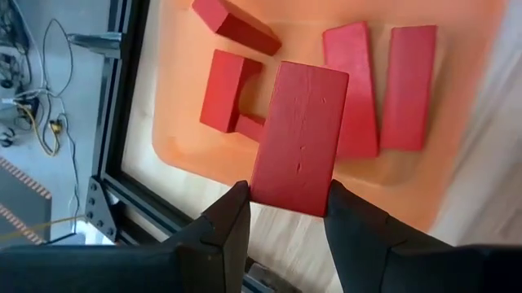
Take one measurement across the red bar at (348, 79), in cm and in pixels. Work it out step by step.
Real size ≈ 8.8 cm
Endpoints: (344, 26), (356, 157)
Size in the image = √((356 − 344)² + (157 − 26)²) = 132 px
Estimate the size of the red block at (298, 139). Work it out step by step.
Real size ≈ 5.6 cm
Endpoints: (286, 208), (311, 66)
Size in the image = √((311 − 286)² + (208 − 66)²) = 144 px
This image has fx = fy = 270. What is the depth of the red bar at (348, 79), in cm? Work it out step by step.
Distance from the camera = focal length × real size ÷ size in the image = 270 × 8.8 ÷ 132 = 18.0 cm
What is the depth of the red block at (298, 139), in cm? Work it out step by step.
Distance from the camera = focal length × real size ÷ size in the image = 270 × 5.6 ÷ 144 = 10.5 cm
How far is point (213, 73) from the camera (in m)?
0.21
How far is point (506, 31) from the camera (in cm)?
15.1
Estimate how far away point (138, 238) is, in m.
0.31
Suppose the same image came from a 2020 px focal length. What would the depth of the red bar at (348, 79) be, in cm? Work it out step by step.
Distance from the camera = focal length × real size ÷ size in the image = 2020 × 8.8 ÷ 132 = 134.7 cm
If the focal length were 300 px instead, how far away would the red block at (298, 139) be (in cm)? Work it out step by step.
Distance from the camera = focal length × real size ÷ size in the image = 300 × 5.6 ÷ 144 = 11.7 cm
